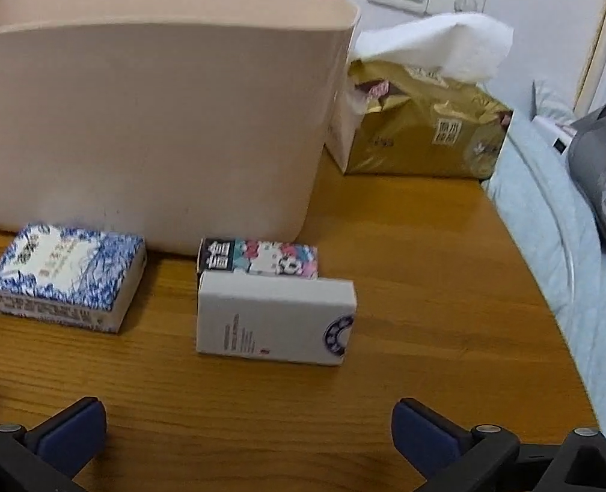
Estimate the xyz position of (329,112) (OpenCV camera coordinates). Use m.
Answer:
(0.011, -0.056, 0.180)

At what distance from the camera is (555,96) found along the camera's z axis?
0.621 metres

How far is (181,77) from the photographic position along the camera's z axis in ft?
0.477

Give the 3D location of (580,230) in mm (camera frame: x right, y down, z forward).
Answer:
(256, -21, 357)

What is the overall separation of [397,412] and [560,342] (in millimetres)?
145

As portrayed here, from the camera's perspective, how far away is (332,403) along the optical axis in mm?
166

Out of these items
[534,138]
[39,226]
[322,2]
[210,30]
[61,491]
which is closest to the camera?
[61,491]

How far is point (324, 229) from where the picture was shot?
254mm

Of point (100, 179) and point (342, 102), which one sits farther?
point (342, 102)

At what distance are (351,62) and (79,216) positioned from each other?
0.697 feet

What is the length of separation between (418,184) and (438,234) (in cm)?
6.0

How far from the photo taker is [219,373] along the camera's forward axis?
0.551 feet

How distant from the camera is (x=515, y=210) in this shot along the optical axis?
0.331 metres

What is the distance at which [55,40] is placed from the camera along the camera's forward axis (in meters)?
0.131

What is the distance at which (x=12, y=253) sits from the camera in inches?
6.69

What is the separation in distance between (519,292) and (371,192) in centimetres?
11.6

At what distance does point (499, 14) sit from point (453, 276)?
534 mm

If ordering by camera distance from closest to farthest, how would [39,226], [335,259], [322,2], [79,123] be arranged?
[79,123] → [39,226] → [335,259] → [322,2]

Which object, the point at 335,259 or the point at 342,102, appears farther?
the point at 342,102

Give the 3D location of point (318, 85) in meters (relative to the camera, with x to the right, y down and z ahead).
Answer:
(0.007, -0.060, 0.161)

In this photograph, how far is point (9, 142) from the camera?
161mm

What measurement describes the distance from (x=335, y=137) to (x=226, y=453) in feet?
0.767

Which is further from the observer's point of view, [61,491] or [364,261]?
[364,261]
